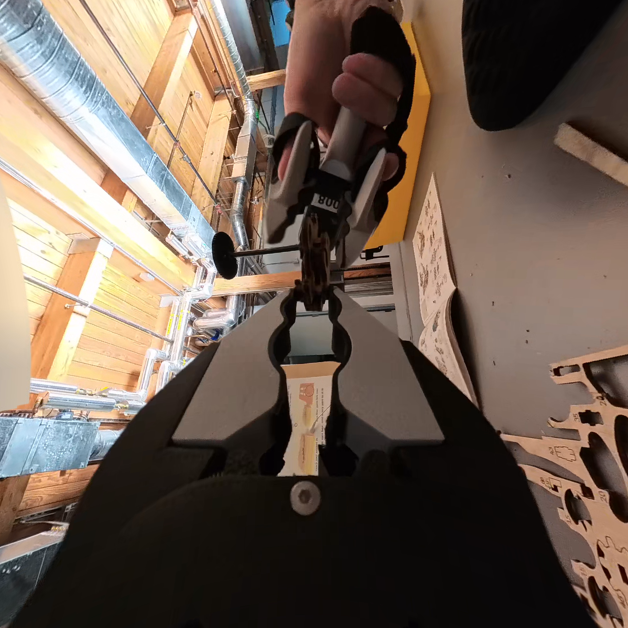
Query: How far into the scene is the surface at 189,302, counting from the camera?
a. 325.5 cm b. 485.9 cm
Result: a
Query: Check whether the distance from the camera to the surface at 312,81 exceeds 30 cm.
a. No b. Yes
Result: a
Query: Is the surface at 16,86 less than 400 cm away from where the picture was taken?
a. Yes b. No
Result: a
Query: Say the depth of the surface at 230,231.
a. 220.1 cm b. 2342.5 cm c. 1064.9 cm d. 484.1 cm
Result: d
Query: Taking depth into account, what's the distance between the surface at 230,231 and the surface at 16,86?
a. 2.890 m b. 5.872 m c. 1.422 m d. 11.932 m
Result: a
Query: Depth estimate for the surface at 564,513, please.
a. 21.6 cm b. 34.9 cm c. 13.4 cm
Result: c
